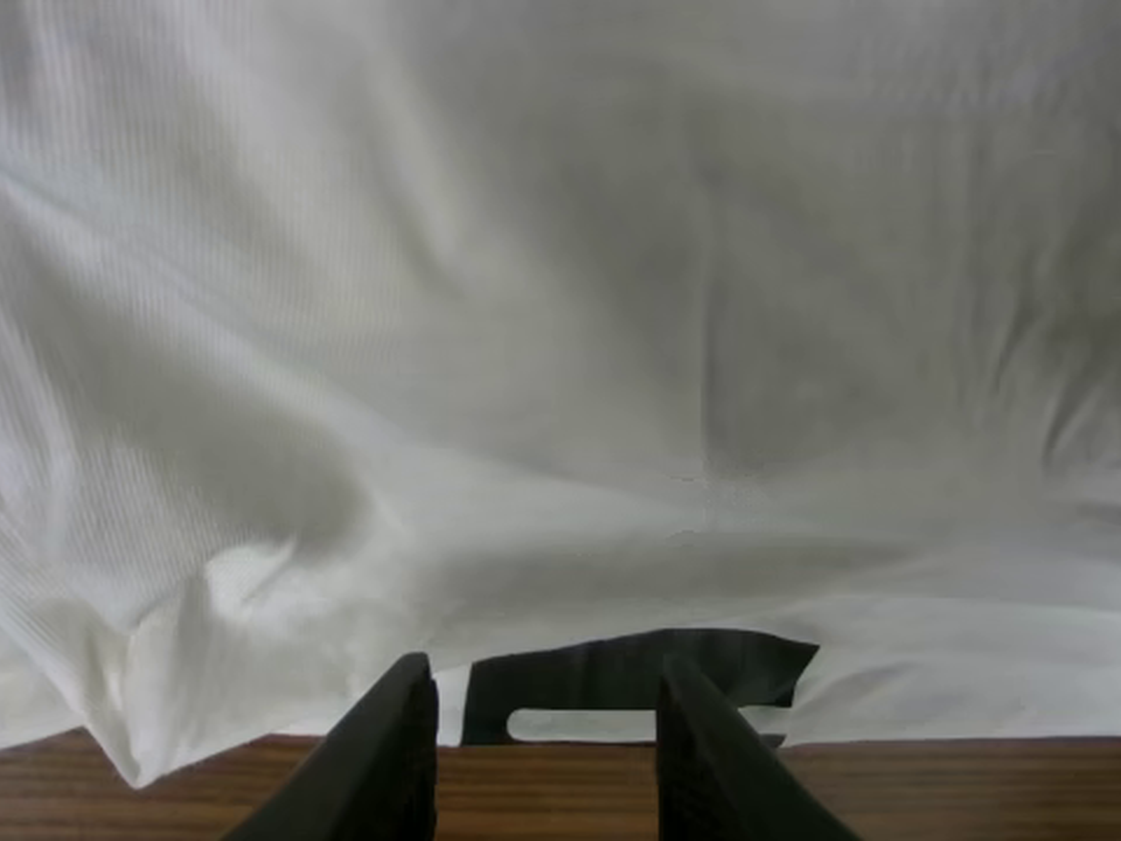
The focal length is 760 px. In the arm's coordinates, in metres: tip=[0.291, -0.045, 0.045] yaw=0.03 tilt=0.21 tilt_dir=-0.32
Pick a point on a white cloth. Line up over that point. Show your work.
White cloth: at (475, 328)
Spot straight below the gripper: (487, 443)
Offset right in the picture: about -0.001 m
Offset up in the picture: about 0.024 m
Picture right, in the arm's axes = (cos(yaw), sin(yaw)) = (cos(0.03), sin(0.03)) = (1.000, 0.030)
Picture up, in the arm's axes = (-sin(yaw), cos(yaw)) = (-0.030, 1.000)
Move = offset right * picture right + offset up * picture up = -0.001 * (1.000, 0.030) + 0.024 * (-0.030, 1.000) = (-0.002, 0.024) m
New position = tip + move = (0.291, -0.045) + (-0.002, 0.024) = (0.289, -0.021) m
Distance to move = sqrt((-0.002)^2 + 0.024^2) = 0.024 m
Lined up to begin with (within 0.02 m)? 0.024 >= 0.02, so no
